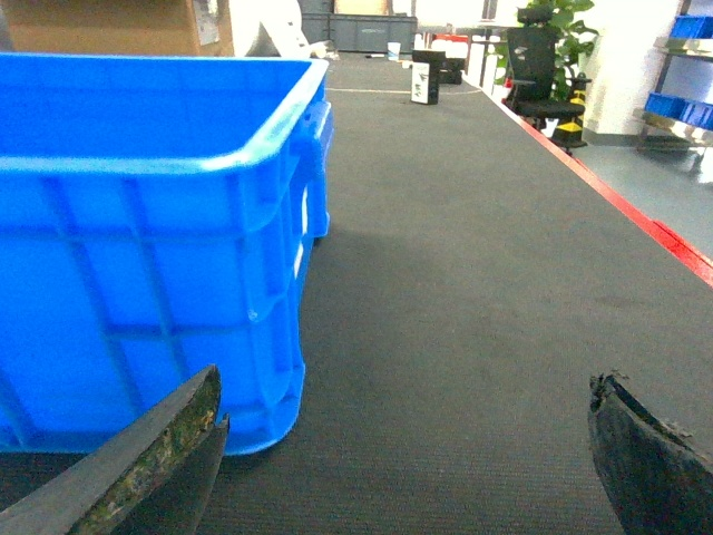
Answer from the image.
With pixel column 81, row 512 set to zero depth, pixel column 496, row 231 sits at 45.2cm.
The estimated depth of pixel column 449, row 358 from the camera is 32.0cm.
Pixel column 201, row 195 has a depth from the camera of 15.7cm.
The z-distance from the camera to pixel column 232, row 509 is 22.2cm.
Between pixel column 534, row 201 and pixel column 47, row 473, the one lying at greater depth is pixel column 534, row 201.
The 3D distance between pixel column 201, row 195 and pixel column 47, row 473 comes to 18.3cm.
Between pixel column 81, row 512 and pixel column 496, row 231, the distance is 49.8cm.
